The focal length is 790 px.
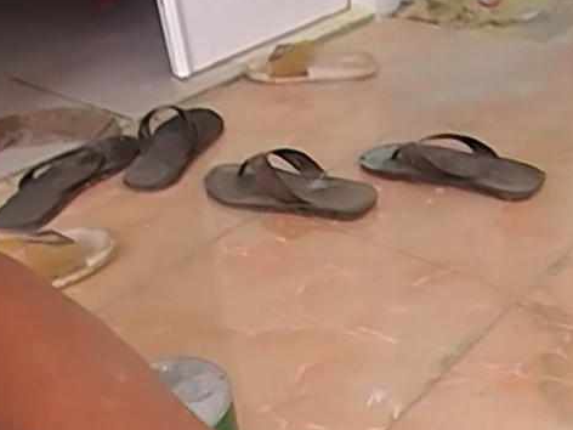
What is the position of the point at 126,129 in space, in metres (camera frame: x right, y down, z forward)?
(-0.290, -0.156, 1.482)

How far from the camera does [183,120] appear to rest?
1422mm

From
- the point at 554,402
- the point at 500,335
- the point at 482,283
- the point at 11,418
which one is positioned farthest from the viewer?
the point at 482,283

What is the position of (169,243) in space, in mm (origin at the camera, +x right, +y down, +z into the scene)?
(-168, 42, 1162)

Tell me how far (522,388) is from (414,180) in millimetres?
465

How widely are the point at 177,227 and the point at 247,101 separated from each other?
1.742 ft

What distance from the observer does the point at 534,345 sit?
81.8cm

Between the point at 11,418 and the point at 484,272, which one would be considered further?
the point at 484,272

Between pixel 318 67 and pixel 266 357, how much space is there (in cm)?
87.9

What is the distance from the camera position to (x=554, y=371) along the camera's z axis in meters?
0.783

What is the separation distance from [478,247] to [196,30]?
0.974 metres

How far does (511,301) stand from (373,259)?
20.1 cm

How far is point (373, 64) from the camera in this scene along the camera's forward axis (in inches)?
66.10

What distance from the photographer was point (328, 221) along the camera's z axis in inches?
44.31

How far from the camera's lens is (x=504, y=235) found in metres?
1.035

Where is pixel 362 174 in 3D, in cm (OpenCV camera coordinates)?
(12.1, -6.5, 125.9)

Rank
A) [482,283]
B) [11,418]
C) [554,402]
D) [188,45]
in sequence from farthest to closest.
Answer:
[188,45]
[482,283]
[554,402]
[11,418]

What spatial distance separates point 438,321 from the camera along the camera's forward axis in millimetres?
880

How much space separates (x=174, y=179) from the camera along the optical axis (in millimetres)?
1298

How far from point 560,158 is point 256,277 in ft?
1.694

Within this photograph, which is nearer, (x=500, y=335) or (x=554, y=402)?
(x=554, y=402)

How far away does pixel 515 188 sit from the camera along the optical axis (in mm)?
1079

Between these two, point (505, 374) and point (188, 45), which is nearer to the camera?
point (505, 374)
